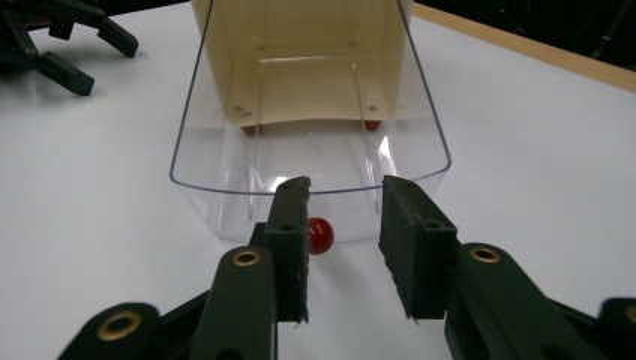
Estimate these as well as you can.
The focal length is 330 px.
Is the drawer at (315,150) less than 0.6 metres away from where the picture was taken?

yes

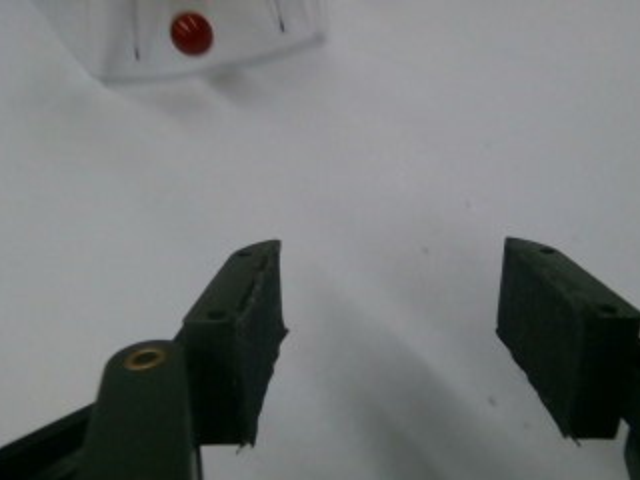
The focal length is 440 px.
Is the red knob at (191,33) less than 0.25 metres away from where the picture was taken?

yes

